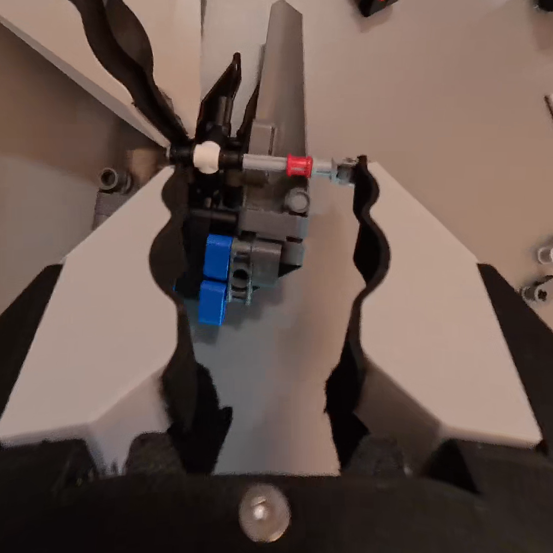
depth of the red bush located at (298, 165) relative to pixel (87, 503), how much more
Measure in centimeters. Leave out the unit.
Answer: 8.3
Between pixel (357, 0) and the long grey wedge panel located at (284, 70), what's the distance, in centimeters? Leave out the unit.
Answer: 5.6
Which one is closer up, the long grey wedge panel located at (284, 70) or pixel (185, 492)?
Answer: pixel (185, 492)
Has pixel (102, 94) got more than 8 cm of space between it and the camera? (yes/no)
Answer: yes
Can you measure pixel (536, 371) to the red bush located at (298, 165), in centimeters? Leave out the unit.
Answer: 8.9
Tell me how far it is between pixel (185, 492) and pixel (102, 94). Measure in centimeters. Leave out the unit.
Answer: 11.1
